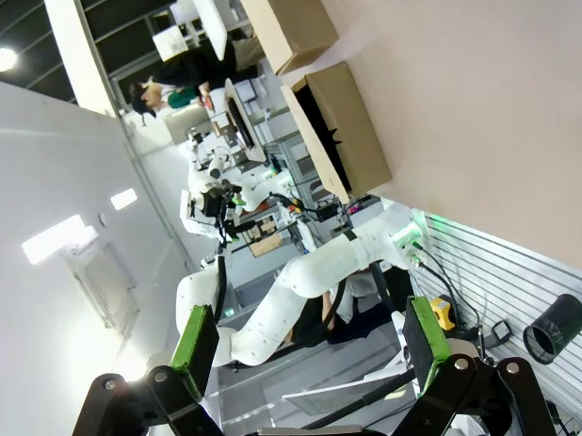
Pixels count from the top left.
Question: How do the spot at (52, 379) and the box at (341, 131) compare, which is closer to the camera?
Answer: The box at (341, 131).

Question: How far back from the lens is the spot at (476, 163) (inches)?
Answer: About 15.2 in.

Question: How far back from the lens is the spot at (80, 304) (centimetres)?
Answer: About 233.8 cm.

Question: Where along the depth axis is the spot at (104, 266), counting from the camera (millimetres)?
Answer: About 2999 mm.

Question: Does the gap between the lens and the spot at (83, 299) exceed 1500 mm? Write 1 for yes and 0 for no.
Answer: 1

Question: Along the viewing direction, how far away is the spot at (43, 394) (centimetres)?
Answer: About 146.6 cm.

